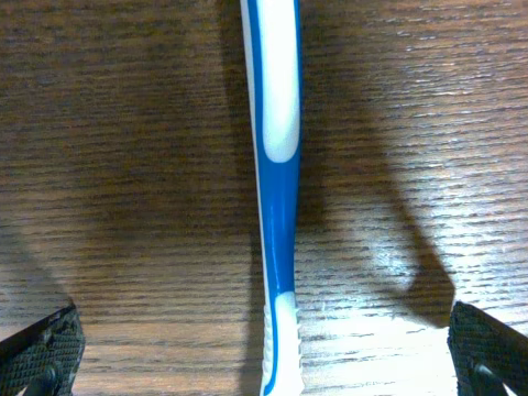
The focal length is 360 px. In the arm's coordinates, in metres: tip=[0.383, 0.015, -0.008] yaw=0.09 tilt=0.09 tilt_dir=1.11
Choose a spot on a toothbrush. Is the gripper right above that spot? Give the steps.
Toothbrush: pixel (270, 15)
Where the gripper would land: (251, 319)
Error right in the image ≈ 0.003 m
Error up in the image ≈ 0.073 m
Image right, in the arm's axes = (cos(yaw), sin(yaw)) = (cos(0.09), sin(0.09)) = (0.996, 0.090)
Image up, in the arm's axes = (-sin(yaw), cos(yaw)) = (-0.090, 0.996)
Move = error right · image right + error up · image up = 0.003 · (0.996, 0.090) + 0.073 · (-0.090, 0.996) = (-0.004, 0.073) m
New position = tip + move = (0.383, 0.015) + (-0.004, 0.073) = (0.379, 0.088) m
Length of the move = √((-0.004)² + 0.073²) = 0.073 m
Lined up (within 0.02 m)? 0.073 ≥ 0.02, so no
